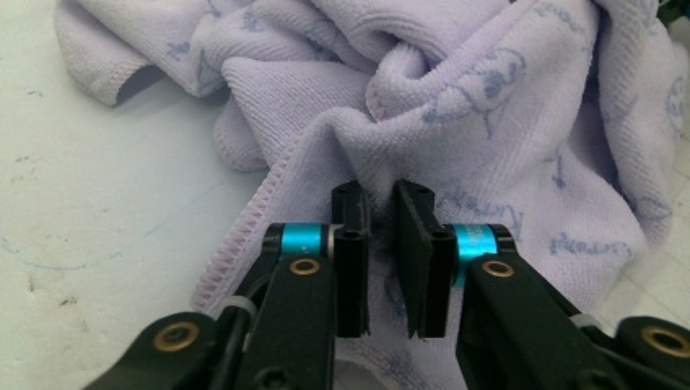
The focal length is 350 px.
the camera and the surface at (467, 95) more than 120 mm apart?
no
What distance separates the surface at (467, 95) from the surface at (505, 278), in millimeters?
42
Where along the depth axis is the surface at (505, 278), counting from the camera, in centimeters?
6.7
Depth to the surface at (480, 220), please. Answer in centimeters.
9.7
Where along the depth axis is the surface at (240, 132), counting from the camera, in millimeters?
127
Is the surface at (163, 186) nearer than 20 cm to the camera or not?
yes
